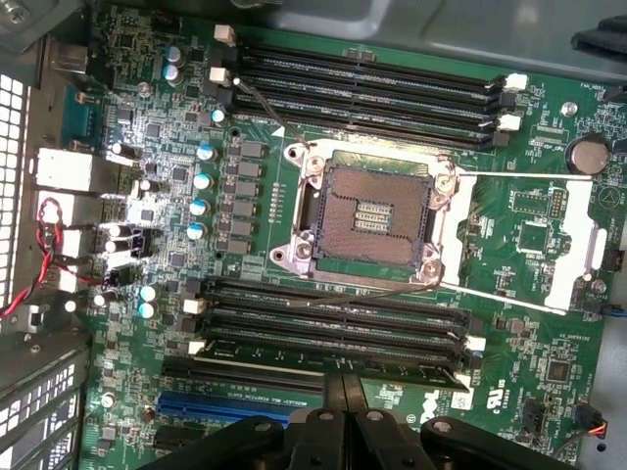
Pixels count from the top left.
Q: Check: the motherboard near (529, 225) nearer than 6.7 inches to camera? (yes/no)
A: No
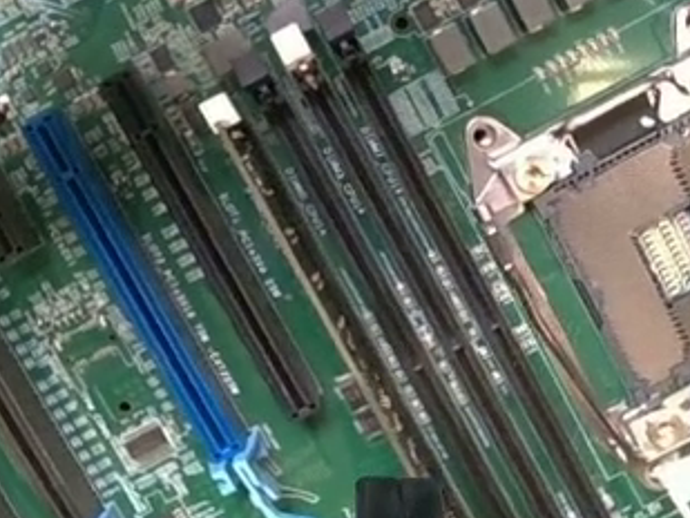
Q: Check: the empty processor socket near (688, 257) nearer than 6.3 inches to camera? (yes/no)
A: No
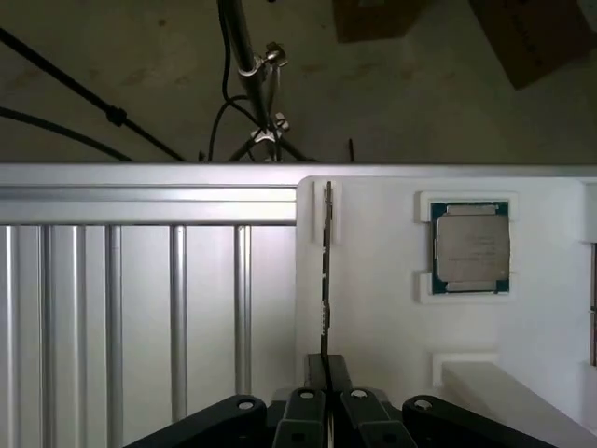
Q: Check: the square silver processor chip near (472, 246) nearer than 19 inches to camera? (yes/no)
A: Yes
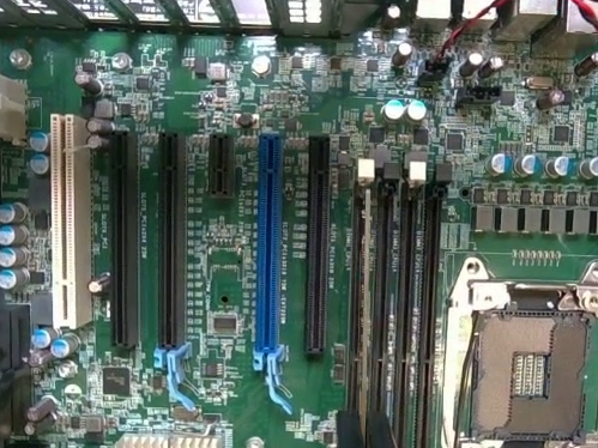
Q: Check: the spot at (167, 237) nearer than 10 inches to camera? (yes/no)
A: Yes
